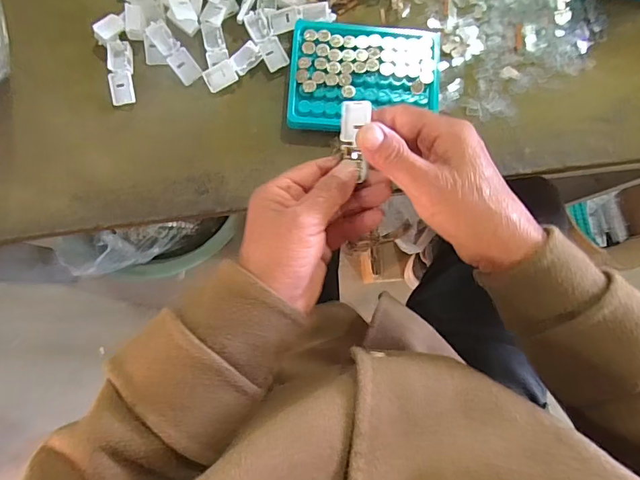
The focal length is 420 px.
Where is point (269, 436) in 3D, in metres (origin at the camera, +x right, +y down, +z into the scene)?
(-0.024, 0.092, 0.196)

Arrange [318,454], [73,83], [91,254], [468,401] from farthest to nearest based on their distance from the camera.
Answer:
[91,254]
[73,83]
[468,401]
[318,454]

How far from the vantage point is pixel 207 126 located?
36.9 cm

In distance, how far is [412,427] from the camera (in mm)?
222

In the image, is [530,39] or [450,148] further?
[530,39]

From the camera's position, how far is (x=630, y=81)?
394mm

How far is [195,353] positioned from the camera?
0.783 feet

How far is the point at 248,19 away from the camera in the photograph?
0.37m

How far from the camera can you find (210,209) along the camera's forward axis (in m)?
0.36

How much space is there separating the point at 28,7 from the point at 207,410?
1.263 ft

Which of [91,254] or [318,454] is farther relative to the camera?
[91,254]

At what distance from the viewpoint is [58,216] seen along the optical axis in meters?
0.35

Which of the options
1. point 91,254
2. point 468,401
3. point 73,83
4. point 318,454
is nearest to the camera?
point 318,454

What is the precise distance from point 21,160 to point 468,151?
0.35 meters

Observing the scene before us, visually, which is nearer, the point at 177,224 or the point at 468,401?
the point at 468,401

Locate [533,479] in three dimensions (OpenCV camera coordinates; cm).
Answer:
(9.3, 10.5, 18.2)

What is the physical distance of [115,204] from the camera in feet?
1.15

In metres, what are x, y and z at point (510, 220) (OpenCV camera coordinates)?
(0.112, -0.011, 0.245)

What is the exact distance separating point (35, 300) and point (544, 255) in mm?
1135

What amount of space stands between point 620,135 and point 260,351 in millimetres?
374

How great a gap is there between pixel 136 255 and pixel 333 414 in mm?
762

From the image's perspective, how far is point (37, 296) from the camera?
3.308 feet

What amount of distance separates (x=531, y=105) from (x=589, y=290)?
0.714 ft
